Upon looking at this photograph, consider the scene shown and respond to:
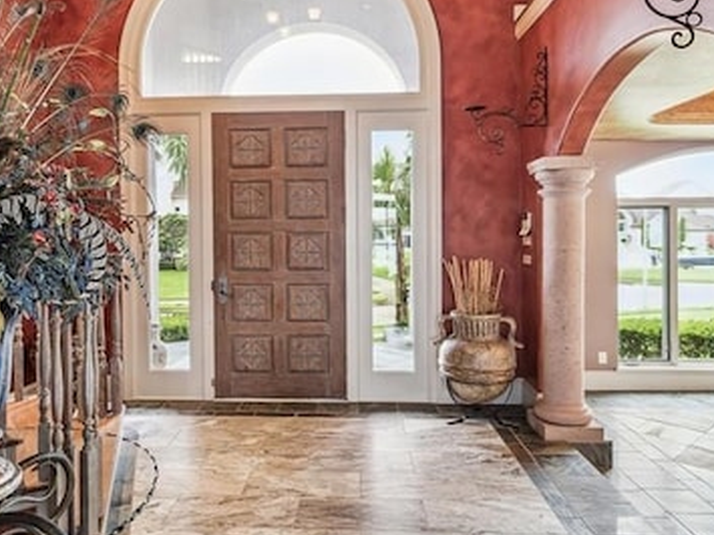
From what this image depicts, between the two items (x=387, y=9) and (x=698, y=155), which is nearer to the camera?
(x=387, y=9)

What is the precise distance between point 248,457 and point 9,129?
2.98m

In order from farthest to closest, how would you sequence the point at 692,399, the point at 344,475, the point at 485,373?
1. the point at 692,399
2. the point at 485,373
3. the point at 344,475

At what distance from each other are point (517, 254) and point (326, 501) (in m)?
2.62

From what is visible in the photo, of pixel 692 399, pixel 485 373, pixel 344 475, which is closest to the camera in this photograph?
pixel 344 475

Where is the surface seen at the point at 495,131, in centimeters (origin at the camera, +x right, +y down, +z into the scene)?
(113, -112, 475)

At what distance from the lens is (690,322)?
20.2 ft

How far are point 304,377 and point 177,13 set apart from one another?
10.9 feet

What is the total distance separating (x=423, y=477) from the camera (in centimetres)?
345

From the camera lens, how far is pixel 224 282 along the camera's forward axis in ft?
15.8

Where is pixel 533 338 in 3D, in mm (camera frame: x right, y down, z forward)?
(1380, 548, 4683)

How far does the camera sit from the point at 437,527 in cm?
289

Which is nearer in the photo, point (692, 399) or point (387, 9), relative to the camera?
point (387, 9)

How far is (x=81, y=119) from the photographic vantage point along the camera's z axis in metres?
1.44

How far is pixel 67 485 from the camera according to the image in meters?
1.81

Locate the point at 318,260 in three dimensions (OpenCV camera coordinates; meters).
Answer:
(-0.33, -0.07, 4.83)

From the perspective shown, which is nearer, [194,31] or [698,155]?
[194,31]

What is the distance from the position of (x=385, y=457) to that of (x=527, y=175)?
8.00 feet

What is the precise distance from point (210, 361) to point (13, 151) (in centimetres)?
392

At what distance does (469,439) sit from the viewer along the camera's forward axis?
4088 mm

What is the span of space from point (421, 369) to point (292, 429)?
124cm

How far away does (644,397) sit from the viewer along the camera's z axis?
5.73 m

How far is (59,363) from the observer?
205 cm
